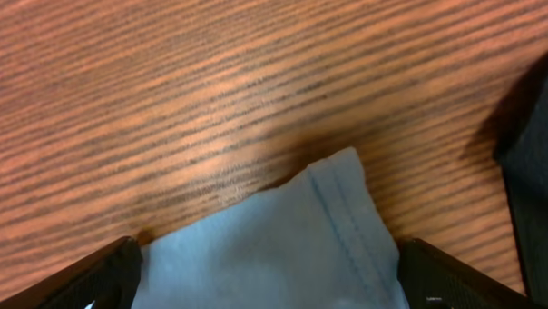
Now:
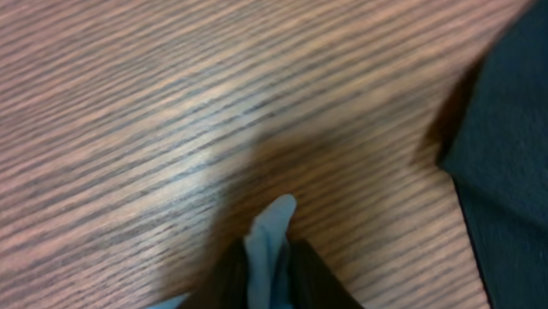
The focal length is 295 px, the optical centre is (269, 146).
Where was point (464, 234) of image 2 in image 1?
[509, 234]
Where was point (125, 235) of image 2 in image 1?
[172, 201]
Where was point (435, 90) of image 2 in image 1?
[495, 86]
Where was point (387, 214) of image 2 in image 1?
[432, 206]
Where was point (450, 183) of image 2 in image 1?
[500, 182]
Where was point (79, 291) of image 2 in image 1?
hidden
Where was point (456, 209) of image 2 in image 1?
[504, 209]
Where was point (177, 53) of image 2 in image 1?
[236, 28]
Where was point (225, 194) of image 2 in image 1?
[272, 170]
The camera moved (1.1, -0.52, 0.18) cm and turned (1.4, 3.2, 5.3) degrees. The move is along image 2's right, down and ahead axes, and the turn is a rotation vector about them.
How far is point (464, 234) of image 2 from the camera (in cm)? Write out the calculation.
Match in image 1: (509, 234)
Lens distortion: small
With the camera's turn undone = (509, 234) rotated by (-1.4, -3.2, -5.3) degrees = (491, 217)
Shift in x = 491 - 464 = 27 px
Pixels from centre = 491 - 269 = 222 px
Depth = (focal length × move right - pixels from centre × move ahead) / shift = (295 × 1.1 - 222 × 0.18) / 27 = (324.5 - 39.96) / 27 = 284.54 / 27 = 10.5 cm
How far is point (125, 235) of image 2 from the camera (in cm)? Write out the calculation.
Match in image 1: (172, 201)
Lens distortion: small
With the camera's turn undone = (172, 201) rotated by (-1.4, -3.2, -5.3) degrees = (159, 219)
Shift in x = 159 - 125 = 34 px
Pixels from centre = 159 - 269 = -110 px
Depth = (focal length × move right - pixels from centre × move ahead) / shift = (295 × 1.1 - (-110) × 0.18) / 34 = (324.5 - (-19.8)) / 34 = 344.3 / 34 = 10.1 cm
